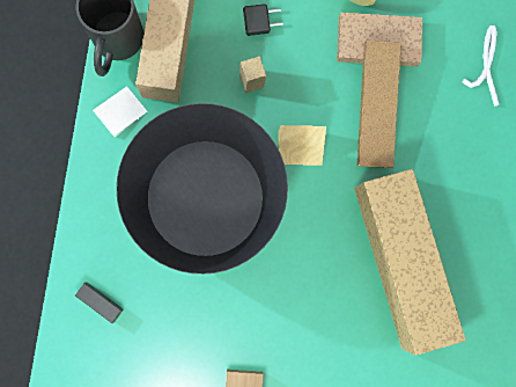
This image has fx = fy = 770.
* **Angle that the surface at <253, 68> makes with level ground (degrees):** 0°
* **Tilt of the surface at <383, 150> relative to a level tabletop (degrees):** 9°
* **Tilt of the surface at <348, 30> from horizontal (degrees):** 0°
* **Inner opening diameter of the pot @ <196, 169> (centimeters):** 18.9 cm
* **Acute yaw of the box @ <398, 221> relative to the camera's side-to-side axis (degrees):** 74°
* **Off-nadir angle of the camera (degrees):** 6°
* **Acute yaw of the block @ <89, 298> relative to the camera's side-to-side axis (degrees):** 36°
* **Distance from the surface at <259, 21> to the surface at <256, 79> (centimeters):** 10.2 cm
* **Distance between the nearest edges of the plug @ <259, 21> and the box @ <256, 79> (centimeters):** 4.6 cm
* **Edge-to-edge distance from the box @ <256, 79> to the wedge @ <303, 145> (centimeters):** 6.1 cm
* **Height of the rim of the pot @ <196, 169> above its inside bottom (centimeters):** 12.7 cm
